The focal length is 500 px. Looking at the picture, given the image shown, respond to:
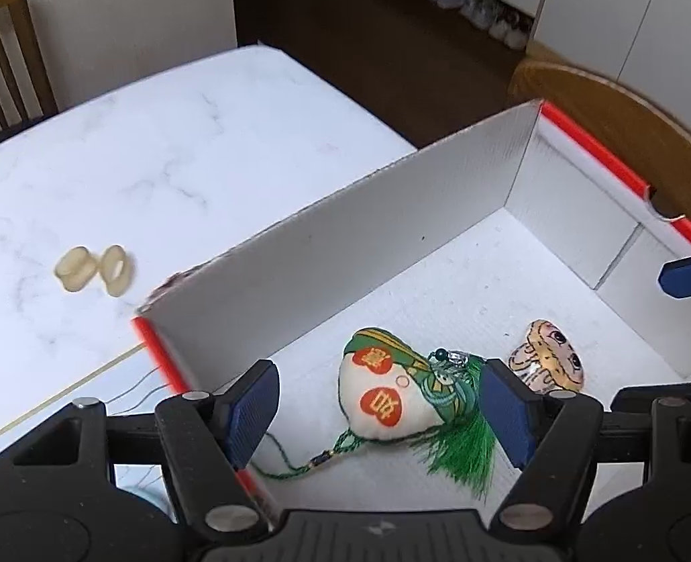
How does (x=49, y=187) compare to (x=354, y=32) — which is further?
(x=354, y=32)

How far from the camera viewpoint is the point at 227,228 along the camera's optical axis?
14.58 inches

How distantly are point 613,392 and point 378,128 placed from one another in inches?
11.69

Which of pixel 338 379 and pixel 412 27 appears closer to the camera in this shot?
pixel 338 379

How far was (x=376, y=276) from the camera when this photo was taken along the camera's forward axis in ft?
1.08

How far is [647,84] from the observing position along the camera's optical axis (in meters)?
1.48

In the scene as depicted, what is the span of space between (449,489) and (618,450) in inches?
7.89

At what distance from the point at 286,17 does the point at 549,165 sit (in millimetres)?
2002

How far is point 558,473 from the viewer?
0.07m

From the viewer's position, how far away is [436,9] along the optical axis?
2094 millimetres

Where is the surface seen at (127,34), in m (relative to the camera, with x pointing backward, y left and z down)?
(-1.046, 0.547, -0.592)

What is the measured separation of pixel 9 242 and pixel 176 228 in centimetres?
15.6

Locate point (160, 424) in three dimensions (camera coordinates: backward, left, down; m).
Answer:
(-0.091, 0.036, 0.028)

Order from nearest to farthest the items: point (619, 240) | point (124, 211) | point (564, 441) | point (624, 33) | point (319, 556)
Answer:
point (319, 556)
point (564, 441)
point (619, 240)
point (124, 211)
point (624, 33)

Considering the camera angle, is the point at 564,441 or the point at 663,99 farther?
the point at 663,99

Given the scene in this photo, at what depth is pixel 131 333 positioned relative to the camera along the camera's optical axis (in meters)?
0.32

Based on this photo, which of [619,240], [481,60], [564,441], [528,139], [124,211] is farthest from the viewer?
[481,60]

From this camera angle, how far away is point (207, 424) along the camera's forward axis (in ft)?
0.33

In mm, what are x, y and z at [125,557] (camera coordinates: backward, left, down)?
(-52, 28, 35)

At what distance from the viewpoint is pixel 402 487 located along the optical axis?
27.0 centimetres

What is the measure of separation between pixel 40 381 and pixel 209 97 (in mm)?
305

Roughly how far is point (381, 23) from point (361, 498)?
2114 millimetres

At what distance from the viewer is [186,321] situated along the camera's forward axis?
0.761ft
